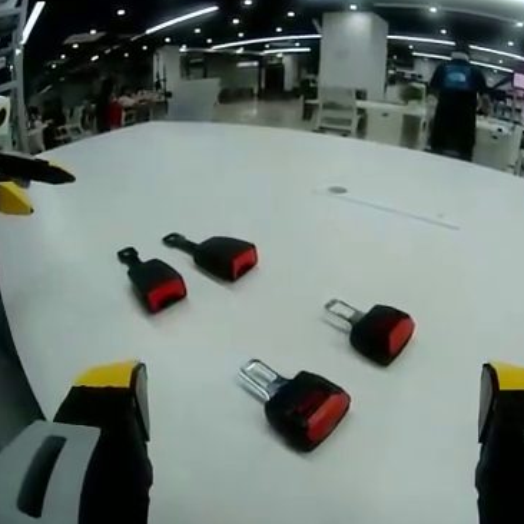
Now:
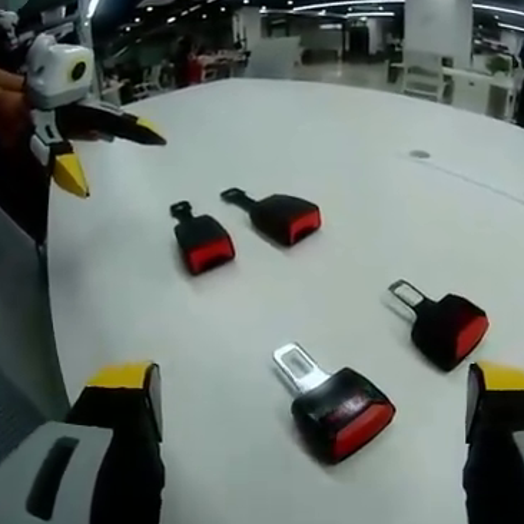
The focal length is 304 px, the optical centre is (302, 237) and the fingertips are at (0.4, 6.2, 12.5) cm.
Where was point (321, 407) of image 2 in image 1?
[290, 404]
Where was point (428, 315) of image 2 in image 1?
[361, 324]
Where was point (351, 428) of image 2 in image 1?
[319, 417]
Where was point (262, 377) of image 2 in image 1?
[232, 391]
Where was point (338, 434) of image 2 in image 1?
[309, 422]
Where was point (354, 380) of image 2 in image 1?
[312, 379]
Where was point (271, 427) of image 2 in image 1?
[246, 430]
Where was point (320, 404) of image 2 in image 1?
[289, 402]
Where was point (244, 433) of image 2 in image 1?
[226, 438]
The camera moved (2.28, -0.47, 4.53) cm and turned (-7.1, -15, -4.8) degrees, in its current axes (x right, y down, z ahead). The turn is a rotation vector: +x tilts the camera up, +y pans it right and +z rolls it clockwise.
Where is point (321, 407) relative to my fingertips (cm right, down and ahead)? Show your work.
Match in image 1: (290, 404)
Lens distortion: large, but it mostly cancels out here
With the camera's turn undone = (290, 404) rotated by (7.1, 15, 4.8) degrees = (357, 362)
Shift in y = 362 − 407 = -45 px
Pixels from centre = 362 − 237 = 125 px
Depth = (focal length × move down − pixels from centre × move ahead) / shift = (304 × (-0.47) − 125 × 4.53) / (-45) = (-142.88 − 566.25) / (-45) = -709.13 / (-45) = 15.8 cm
Right of the camera ≈ 1.1 cm
Down from the camera ≈ 9.9 cm
Offset = (right, down, depth) − fingertips = (1.1, 9.9, 15.8) − (0.4, 6.2, 12.5) = (0.7, 3.7, 3.3) cm
Between the fingers? no
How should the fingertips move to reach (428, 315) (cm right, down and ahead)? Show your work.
Match in image 1: (361, 324)
Lens distortion: too large to triangulate
Depth by eye ≈ 21.2 cm
Right of the camera ≈ 9.6 cm
Down from the camera ≈ 5.9 cm
Offset = (right, down, depth) − fingertips = (9.6, 5.9, 21.2) − (0.4, 6.2, 12.5) = (9.2, -0.3, 8.7) cm
Between the fingers? no
